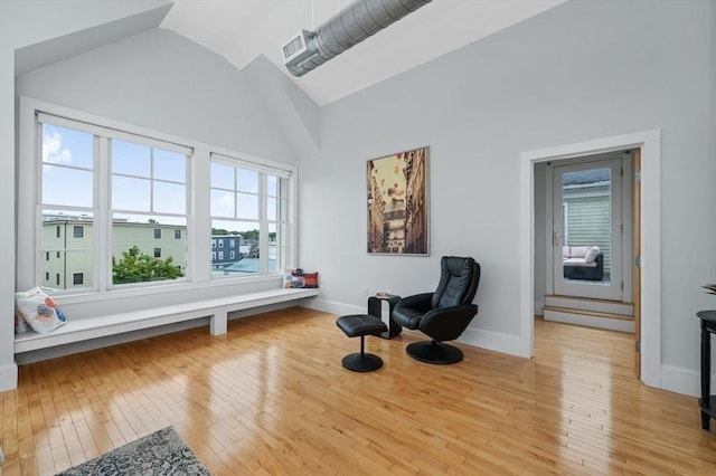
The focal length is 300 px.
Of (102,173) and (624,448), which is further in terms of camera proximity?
(102,173)

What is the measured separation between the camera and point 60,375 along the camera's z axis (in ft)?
9.18

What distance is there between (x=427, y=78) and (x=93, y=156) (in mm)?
4235

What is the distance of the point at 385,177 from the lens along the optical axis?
443cm

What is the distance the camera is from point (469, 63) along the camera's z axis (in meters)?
3.61

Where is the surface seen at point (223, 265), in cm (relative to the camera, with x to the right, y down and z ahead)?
(-218, 44, 484)

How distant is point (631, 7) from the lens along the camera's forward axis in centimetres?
265

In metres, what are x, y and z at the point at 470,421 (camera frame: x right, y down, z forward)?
(0.78, 1.28, 2.09)

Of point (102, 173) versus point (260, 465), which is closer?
point (260, 465)

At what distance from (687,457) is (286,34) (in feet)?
17.7

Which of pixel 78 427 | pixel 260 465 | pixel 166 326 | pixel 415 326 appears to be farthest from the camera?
pixel 166 326

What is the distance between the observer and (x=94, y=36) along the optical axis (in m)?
3.12

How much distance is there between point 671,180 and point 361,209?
3.45m

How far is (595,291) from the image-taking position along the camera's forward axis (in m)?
4.62

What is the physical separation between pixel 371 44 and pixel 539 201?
368cm

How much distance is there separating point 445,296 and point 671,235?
2.00 metres

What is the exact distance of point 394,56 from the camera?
402 cm

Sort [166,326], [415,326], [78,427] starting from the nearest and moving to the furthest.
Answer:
1. [78,427]
2. [415,326]
3. [166,326]

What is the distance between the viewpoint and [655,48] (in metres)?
2.57

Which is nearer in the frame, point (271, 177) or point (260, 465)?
point (260, 465)

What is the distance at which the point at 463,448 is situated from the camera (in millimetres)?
1820

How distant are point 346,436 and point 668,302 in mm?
2875

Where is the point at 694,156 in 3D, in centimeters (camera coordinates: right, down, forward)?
(272, -66, 243)
